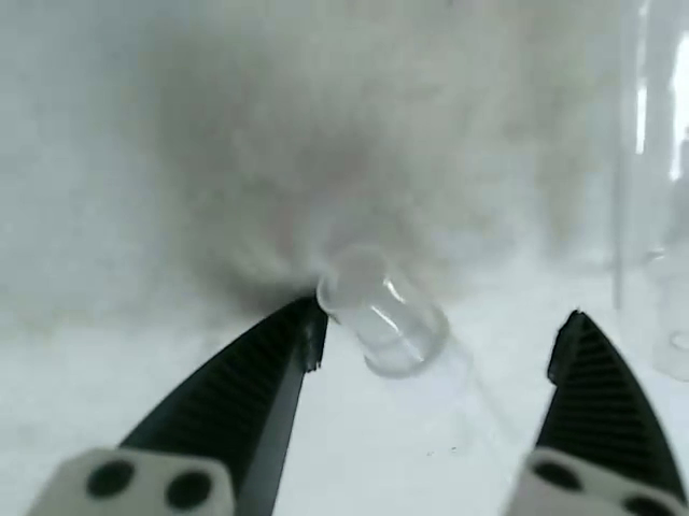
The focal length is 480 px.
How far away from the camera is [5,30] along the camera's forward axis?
8.7 centimetres

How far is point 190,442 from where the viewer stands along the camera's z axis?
8.6 cm

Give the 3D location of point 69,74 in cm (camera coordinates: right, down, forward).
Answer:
(-5.4, -3.5, 9.3)

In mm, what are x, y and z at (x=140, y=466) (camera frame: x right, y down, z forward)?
(-33, 32, 75)

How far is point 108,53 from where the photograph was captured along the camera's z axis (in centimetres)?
9.2

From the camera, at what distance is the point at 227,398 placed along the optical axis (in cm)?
9.7

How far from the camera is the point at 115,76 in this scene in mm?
95

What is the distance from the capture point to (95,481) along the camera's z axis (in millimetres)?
72

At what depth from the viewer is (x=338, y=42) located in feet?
0.33

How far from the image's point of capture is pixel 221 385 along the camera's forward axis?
100 mm

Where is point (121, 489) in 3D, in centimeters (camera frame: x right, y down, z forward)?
(-3.4, 3.4, 7.1)

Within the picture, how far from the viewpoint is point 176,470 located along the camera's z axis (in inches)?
2.93
